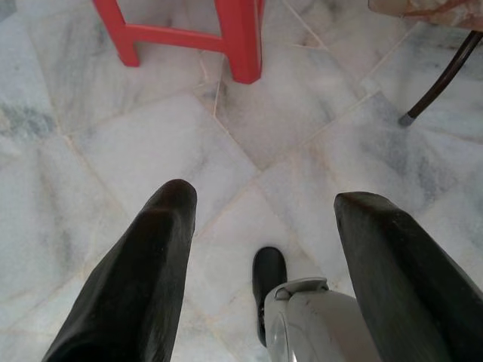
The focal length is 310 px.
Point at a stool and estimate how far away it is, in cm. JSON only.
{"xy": [238, 15], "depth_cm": 51.1}
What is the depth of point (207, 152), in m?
0.680
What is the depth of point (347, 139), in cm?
67.7
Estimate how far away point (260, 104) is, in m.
0.696
